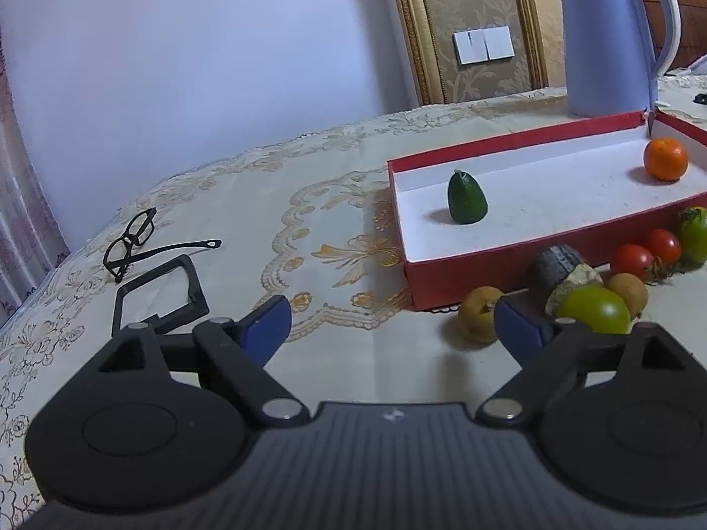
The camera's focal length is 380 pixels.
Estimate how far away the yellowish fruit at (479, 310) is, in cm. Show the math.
True span ≈ 2.7 cm
Edges: (475, 340), (483, 286)
Span in pixels = √((483 − 475)² + (340 − 286)²) = 55 px
Distance from the camera = focal length × true span / span in pixels = 380 × 2.7 / 55 = 18.7 cm
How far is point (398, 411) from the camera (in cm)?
6.0
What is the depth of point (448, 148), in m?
0.366
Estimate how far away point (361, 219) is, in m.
0.338
